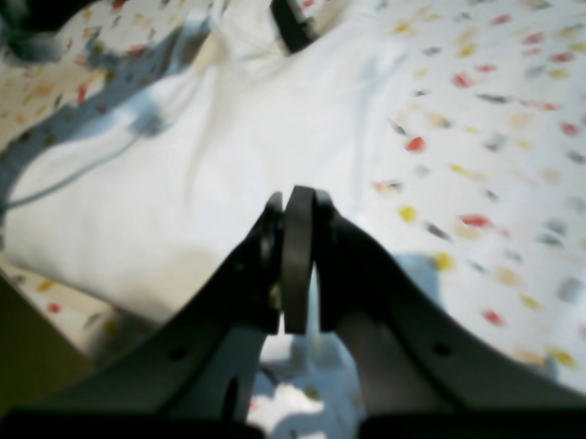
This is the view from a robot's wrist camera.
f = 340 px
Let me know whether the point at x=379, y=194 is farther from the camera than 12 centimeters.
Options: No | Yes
Yes
